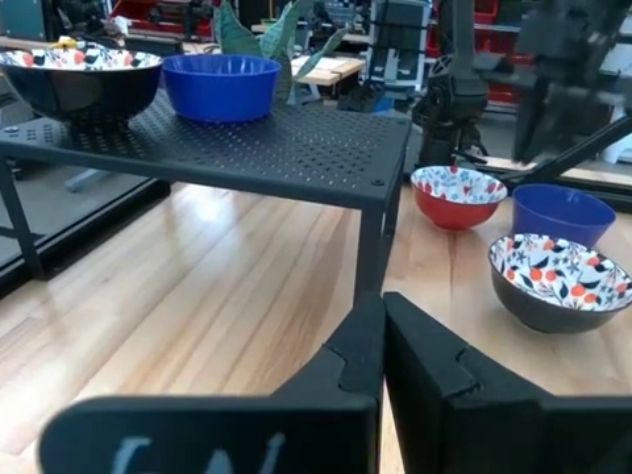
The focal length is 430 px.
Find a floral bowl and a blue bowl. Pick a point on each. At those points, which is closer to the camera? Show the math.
Floral bowl: pixel (86, 83), depth ≈ 30.9 cm
Blue bowl: pixel (220, 84), depth ≈ 37.1 cm
Depths: 30.9 < 37.1
Closer: floral bowl
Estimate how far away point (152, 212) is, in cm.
52.3
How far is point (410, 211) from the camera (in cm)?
57.9
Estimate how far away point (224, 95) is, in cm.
37.9
